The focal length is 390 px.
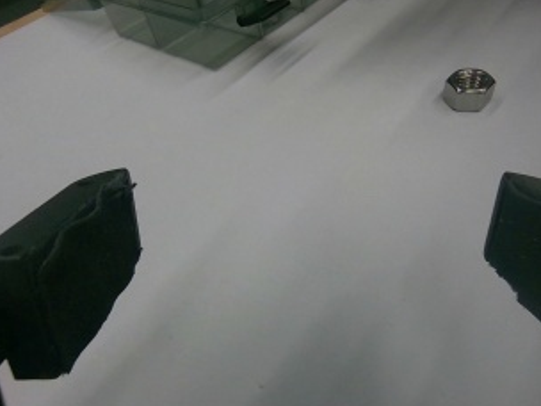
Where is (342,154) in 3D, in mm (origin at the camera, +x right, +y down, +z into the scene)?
(36, -24, 190)

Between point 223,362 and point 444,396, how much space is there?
0.071m

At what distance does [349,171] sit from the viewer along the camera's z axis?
0.595 ft

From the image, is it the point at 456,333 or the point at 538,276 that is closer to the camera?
the point at 538,276

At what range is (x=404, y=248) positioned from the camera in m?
0.149

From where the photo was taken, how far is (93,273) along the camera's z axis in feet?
0.261

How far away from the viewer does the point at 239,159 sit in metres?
0.201

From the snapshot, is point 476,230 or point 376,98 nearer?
point 476,230

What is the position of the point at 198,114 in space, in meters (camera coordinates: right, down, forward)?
(-0.043, -0.053, 0.234)

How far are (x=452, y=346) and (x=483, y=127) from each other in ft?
0.377

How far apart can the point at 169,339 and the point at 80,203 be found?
3.13 inches

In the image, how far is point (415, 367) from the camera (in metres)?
0.120

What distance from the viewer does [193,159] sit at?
0.680ft

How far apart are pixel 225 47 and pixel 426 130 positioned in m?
0.150

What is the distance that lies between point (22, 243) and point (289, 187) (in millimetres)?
126

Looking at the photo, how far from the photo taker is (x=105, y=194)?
85 millimetres

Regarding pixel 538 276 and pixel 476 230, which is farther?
pixel 476 230

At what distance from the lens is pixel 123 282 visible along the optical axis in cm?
9.0

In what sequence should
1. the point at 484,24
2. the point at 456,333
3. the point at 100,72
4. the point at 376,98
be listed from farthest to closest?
1. the point at 100,72
2. the point at 484,24
3. the point at 376,98
4. the point at 456,333

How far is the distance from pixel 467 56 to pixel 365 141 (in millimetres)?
98

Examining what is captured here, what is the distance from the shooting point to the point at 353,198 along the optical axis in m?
0.170

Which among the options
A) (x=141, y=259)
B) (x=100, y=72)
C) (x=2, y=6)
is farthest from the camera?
(x=2, y=6)

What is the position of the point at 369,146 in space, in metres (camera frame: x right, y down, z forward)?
(0.049, -0.028, 0.190)
